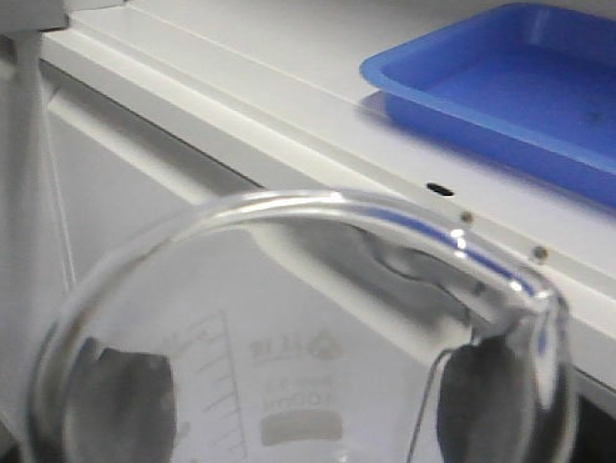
<question>please estimate depth for point 437,110
Use centimeters. Leave out the unit.</question>
<answer>37.1</answer>
<question>Of point 119,439 and point 11,298, which has the smaller depth?</question>
<answer>point 119,439</answer>
<question>Guess how far point 70,251 is from the lens. Use centimeters. Leave out the unit.</question>
<answer>66.5</answer>
<question>Could you check if point 210,155 is closer to the camera than 70 centimeters?</question>
<answer>Yes.</answer>
<question>What's the camera's distance to point 444,447 (centimeters)? Leave out the unit.</question>
<answer>10.8</answer>
<question>How far is point 549,333 from where the picture was taken (centimeters)? Leave out the unit.</question>
<answer>9.5</answer>
<question>Compute the norm of the vector from point 549,333 to point 437,110. Use centimeters. Leave out the unit.</question>
<answer>29.2</answer>
